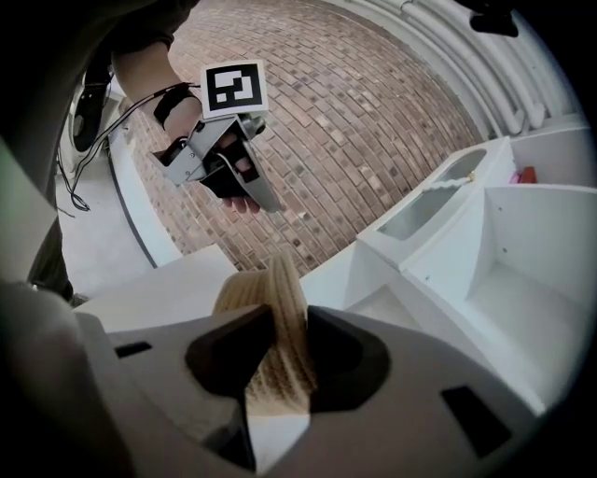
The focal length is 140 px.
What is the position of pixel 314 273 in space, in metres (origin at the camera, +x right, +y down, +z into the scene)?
(0.097, 0.148, 0.560)

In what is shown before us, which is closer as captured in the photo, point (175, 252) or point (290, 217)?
point (290, 217)

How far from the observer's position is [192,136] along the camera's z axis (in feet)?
0.350

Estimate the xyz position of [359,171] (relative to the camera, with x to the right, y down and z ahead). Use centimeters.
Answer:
(31.3, -29.9, 57.1)

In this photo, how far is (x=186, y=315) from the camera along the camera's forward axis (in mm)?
317

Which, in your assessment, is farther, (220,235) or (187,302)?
(220,235)

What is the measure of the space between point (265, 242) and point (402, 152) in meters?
0.821

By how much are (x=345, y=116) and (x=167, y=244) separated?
52.38 inches

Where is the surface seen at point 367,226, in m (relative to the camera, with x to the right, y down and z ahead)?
(0.363, -0.050, 0.622)

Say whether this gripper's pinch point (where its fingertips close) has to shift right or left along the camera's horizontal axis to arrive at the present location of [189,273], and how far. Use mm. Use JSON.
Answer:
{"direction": "left", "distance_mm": 338}

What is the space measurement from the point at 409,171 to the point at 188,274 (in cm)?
102.4

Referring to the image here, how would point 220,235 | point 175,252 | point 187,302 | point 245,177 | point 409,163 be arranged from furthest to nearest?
point 175,252, point 220,235, point 409,163, point 187,302, point 245,177

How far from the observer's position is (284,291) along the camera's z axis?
0.347ft

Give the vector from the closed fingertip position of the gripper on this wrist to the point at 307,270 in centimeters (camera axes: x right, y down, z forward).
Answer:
(9.2, 12.1, 61.1)

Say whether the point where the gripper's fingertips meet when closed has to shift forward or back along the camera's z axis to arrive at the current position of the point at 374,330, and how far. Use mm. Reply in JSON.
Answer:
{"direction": "back", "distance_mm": 53}

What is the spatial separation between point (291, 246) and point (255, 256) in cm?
21.0

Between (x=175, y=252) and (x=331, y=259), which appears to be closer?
(x=331, y=259)

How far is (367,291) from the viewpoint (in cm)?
53.9

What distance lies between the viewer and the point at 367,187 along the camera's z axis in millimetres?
581

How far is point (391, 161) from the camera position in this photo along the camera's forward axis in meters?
0.532

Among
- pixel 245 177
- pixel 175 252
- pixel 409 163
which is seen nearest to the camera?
pixel 245 177

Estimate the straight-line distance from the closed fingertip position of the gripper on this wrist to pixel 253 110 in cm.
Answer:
17.8

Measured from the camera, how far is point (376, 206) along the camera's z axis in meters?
0.594

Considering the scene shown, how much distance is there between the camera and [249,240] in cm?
72.7

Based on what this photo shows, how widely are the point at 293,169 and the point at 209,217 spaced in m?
0.529

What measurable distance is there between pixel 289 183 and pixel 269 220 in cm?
20.5

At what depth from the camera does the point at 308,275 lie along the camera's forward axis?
569 mm
